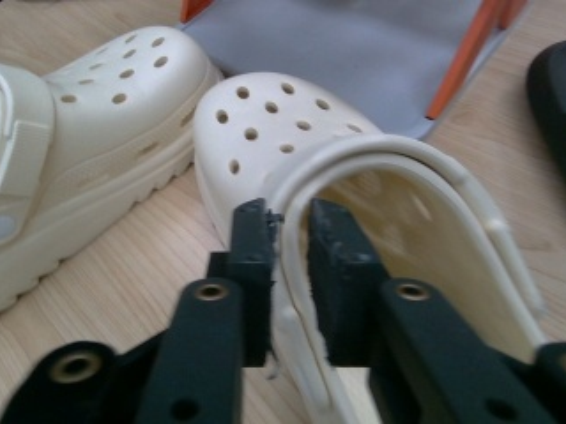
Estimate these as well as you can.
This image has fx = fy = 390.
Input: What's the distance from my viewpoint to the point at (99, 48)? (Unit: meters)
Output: 0.250m.
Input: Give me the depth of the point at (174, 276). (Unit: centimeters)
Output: 22.2cm.
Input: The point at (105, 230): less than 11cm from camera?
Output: Nope.
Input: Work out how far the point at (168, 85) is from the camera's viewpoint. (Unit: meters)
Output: 0.226m.
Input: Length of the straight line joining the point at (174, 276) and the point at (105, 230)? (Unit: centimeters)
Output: 6.3cm.
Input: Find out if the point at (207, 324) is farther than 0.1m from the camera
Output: Nope.
